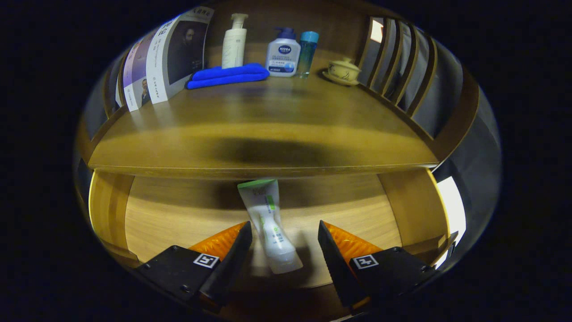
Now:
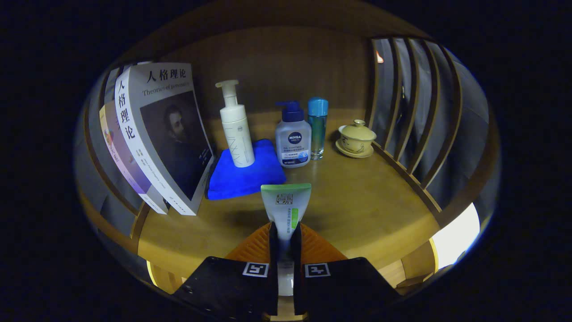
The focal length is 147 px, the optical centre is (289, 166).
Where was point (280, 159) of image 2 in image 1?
[267, 66]
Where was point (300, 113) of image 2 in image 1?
[293, 35]
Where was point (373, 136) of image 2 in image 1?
[359, 69]
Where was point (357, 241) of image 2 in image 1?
[340, 123]
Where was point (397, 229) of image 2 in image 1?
[386, 133]
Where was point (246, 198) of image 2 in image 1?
[224, 89]
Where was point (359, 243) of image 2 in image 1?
[342, 125]
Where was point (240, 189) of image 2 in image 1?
[220, 80]
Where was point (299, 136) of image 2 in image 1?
[289, 49]
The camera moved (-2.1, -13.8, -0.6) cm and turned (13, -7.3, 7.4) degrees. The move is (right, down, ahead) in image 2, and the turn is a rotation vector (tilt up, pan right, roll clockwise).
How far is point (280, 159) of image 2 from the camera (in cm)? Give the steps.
In image 1: (267, 66)
Lens distortion: too large to triangulate
Estimated depth ≈ 26.8 cm
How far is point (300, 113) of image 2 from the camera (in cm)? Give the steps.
In image 1: (293, 35)
Lens distortion: too large to triangulate
Estimated depth ≈ 21.7 cm
